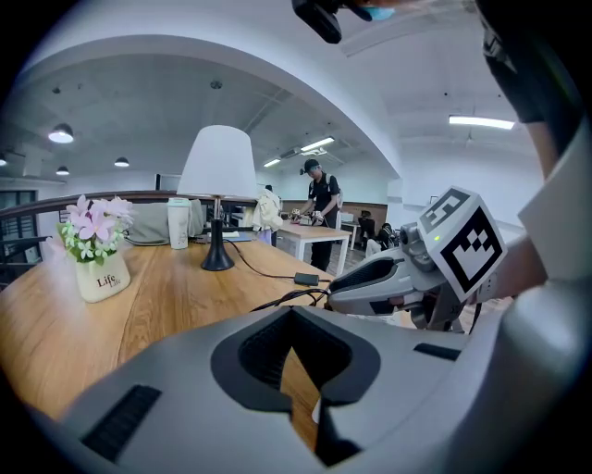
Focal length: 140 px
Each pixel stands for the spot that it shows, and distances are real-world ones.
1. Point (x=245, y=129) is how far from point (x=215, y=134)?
It's about 14.5 feet.
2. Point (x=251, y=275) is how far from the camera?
Estimated at 1.1 feet.
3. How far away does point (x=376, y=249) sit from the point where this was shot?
It's roughly 8.6 feet from the lens.
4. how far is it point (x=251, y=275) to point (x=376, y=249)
Estimated: 9.6 feet.
